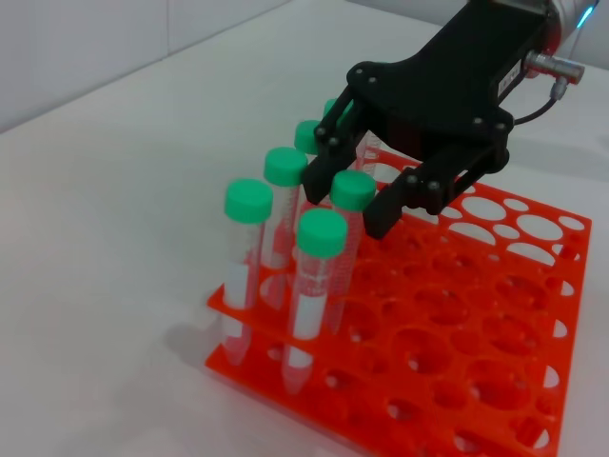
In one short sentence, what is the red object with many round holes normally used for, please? It is normally used to hold tubes upright.
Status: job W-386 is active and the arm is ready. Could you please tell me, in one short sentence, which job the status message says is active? The active job is W-386.
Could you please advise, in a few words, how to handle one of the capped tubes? Grip gently and keep upright.
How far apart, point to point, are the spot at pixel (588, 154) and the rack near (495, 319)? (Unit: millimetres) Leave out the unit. 354
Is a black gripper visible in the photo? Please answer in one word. Yes
